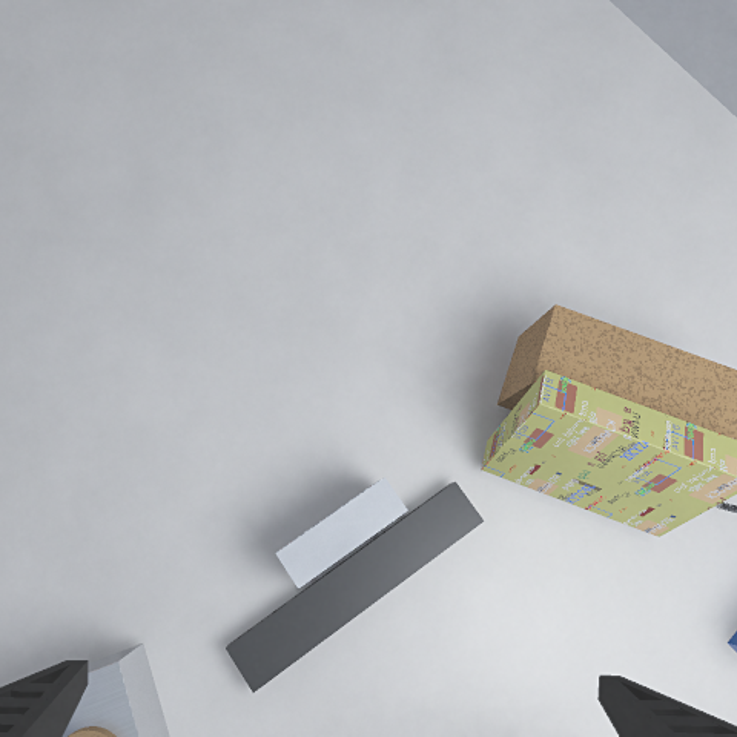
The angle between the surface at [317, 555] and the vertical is 90 deg.
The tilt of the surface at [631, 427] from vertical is 71 deg.
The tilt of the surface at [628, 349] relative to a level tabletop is 0 deg.
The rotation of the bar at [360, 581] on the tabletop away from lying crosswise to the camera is 36 deg.
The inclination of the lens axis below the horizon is 75 deg.
